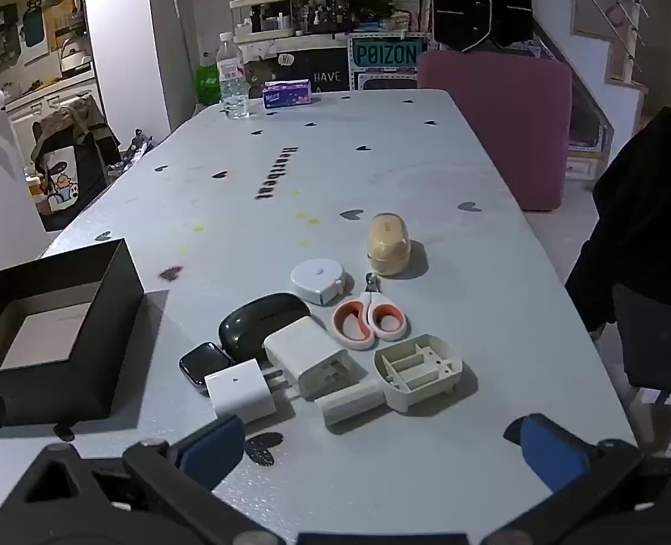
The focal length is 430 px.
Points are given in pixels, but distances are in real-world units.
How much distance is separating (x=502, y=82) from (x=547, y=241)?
2.387ft

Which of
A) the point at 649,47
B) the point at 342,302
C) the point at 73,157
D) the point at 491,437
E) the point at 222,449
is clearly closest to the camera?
the point at 222,449

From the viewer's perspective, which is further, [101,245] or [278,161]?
[278,161]

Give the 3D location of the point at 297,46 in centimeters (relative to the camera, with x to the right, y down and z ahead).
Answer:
(-21.8, -113.1, 196.2)

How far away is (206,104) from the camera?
232.0cm

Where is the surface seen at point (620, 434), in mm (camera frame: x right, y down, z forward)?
(199, 112, 242)

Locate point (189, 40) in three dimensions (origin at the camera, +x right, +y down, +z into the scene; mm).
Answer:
(-890, -1373, 2206)

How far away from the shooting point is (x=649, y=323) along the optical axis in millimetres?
734

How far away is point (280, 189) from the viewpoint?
622 mm

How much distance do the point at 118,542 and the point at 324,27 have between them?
223.0 cm

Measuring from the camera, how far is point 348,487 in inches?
9.67

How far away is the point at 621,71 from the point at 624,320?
1.750 meters

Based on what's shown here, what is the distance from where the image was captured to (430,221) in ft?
1.659

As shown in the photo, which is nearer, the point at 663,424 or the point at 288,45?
the point at 663,424

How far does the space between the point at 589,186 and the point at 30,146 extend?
290.9 cm

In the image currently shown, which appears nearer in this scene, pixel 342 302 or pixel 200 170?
pixel 342 302

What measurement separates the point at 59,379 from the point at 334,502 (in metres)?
0.221

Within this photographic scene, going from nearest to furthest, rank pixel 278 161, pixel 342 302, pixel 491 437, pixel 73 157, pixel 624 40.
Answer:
pixel 491 437 < pixel 342 302 < pixel 278 161 < pixel 73 157 < pixel 624 40

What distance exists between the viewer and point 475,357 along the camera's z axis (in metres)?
0.324

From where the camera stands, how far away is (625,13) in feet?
4.951

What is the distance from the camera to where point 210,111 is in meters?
1.138

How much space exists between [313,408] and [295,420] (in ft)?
0.055

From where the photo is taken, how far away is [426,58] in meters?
1.718
